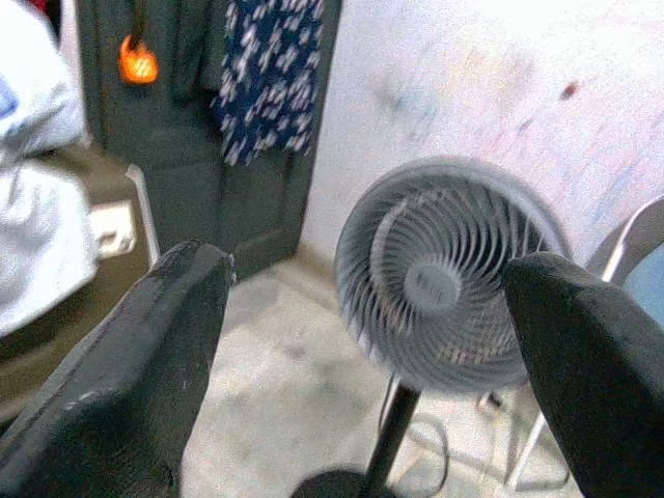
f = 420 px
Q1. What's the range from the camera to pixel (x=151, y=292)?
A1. Approx. 7.0 centimetres.

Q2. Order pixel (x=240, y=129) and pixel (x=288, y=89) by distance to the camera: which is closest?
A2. Pixel (x=240, y=129).

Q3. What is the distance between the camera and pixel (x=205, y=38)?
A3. Approx. 94.3 centimetres.

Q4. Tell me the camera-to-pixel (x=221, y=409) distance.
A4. Approx. 101.7 centimetres.

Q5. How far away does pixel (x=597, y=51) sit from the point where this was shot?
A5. Approx. 102.5 centimetres.

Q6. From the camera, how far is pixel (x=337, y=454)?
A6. Approx. 96.9 centimetres.

